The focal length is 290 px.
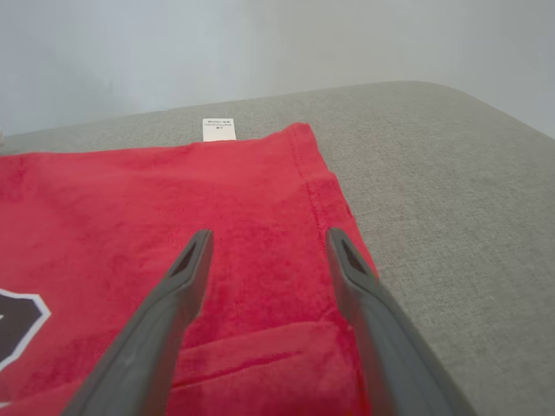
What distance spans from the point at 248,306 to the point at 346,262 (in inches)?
2.04

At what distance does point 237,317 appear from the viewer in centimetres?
11.7

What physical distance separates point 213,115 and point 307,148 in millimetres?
120

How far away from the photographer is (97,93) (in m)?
0.450

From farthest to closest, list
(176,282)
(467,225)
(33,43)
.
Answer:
(33,43), (467,225), (176,282)

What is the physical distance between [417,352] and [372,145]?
0.185 metres

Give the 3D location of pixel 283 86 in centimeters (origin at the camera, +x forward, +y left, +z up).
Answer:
(48.6, -1.0, 20.1)

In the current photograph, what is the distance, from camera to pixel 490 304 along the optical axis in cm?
11.7

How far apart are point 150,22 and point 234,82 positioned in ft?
0.450

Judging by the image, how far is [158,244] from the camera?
14.6cm

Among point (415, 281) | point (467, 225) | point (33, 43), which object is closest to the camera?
point (415, 281)

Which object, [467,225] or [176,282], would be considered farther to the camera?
[467,225]

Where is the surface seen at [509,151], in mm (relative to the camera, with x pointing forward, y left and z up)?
(215, -177, 43)

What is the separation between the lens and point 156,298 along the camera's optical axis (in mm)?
77

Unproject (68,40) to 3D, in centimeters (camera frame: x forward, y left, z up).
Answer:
(40.3, 29.3, 23.5)

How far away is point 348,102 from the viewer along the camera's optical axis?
0.988 ft

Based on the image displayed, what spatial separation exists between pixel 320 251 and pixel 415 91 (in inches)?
11.07

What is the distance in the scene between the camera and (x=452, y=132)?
239 millimetres

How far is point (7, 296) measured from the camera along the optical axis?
0.426 feet

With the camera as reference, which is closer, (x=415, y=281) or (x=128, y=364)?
(x=128, y=364)

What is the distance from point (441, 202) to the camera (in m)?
0.167

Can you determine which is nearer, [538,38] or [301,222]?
[301,222]

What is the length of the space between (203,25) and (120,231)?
0.383m
